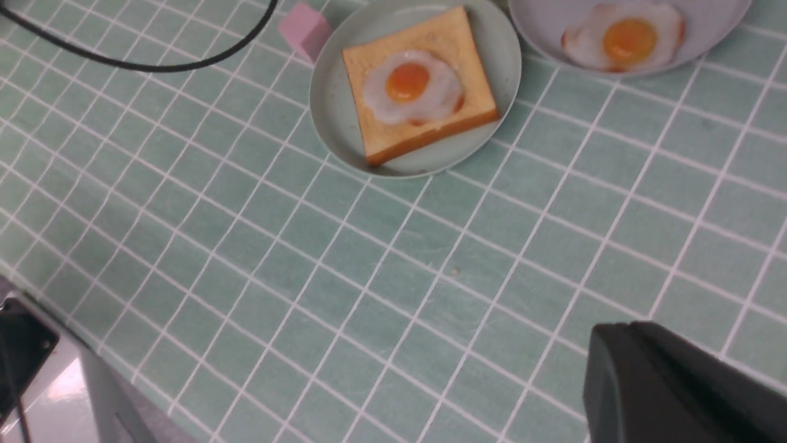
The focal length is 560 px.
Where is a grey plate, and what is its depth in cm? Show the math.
Pixel: (351, 35)
Edge pixels: (310, 88), (517, 88)
Size in the image = 517 − 310 = 207 px
True size ≈ 18.8 cm
Depth = focal length × true size ÷ size in the image = 560 × 18.8 ÷ 207 = 50.9 cm
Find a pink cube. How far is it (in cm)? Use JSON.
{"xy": [304, 28], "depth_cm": 51.3}
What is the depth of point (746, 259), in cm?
37.5
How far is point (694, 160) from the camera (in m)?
0.406
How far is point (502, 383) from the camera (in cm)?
39.7
